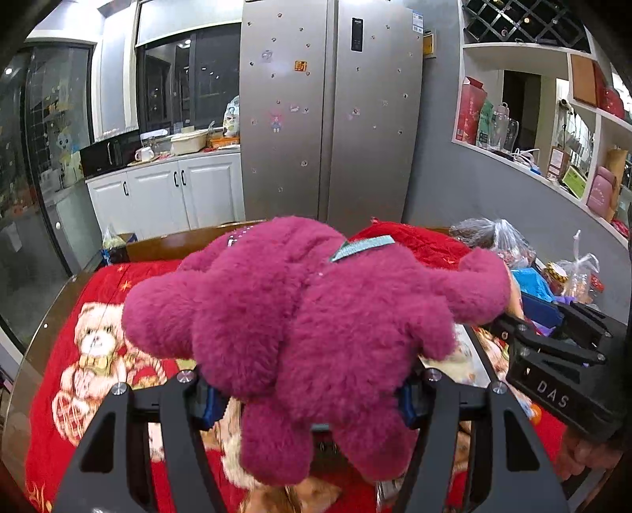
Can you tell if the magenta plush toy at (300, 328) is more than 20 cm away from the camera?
no

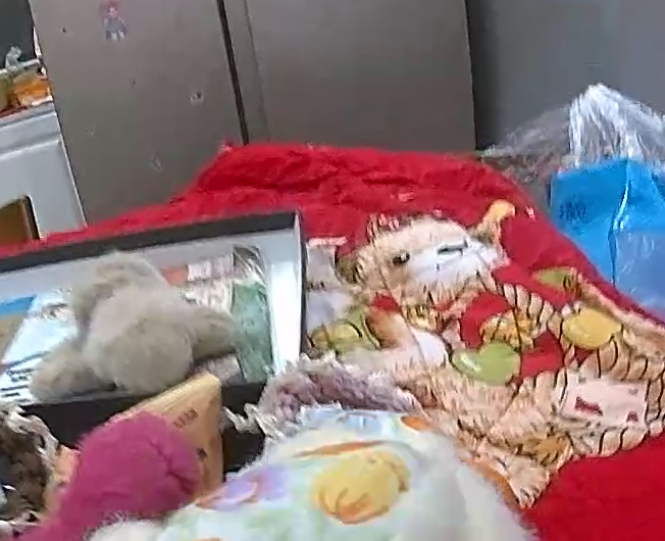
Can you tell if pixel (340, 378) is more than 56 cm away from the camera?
no

